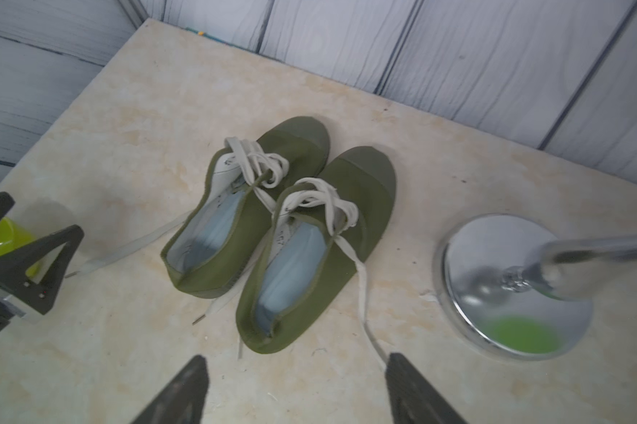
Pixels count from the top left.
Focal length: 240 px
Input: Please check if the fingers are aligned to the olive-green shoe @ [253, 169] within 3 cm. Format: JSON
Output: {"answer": false}
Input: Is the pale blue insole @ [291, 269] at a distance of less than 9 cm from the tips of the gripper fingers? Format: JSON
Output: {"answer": false}
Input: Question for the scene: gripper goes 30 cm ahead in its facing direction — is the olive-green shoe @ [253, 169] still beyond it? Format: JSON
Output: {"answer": false}
